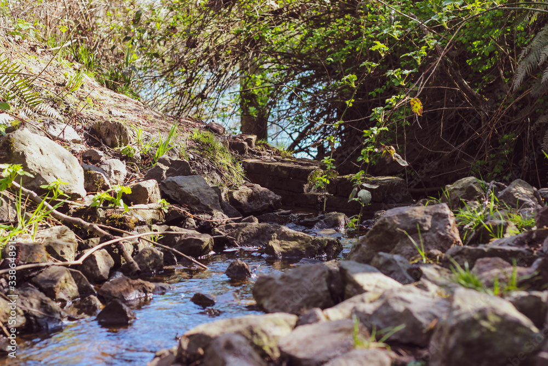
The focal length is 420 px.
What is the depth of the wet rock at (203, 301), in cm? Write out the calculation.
Edge pixels: (194, 294), (214, 304)
Actual size ≈ 16.1 cm
Size in pixels = √((214 - 194)² + (304 - 294)²) = 22 px
Depth = focal length · actual size / size in pixels = 420 · 16.1 / 22 = 307.4 cm
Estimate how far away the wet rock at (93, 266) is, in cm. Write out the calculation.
Edge pixels: (87, 278), (110, 255)
Actual size ≈ 26.0 cm
Size in pixels = √((110 - 87)² + (278 - 255)²) = 33 px
Depth = focal length · actual size / size in pixels = 420 · 26.0 / 33 = 330.9 cm
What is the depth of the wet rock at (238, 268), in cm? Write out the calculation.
Edge pixels: (225, 272), (251, 272)
Actual size ≈ 22.3 cm
Size in pixels = 251 - 225 = 26 px
Depth = focal length · actual size / size in pixels = 420 · 22.3 / 26 = 360.2 cm
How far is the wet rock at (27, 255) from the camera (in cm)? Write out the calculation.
Edge pixels: (1, 253), (46, 253)
Actual size ≈ 33.0 cm
Size in pixels = 46 - 1 = 45 px
Depth = focal length · actual size / size in pixels = 420 · 33.0 / 45 = 308.0 cm
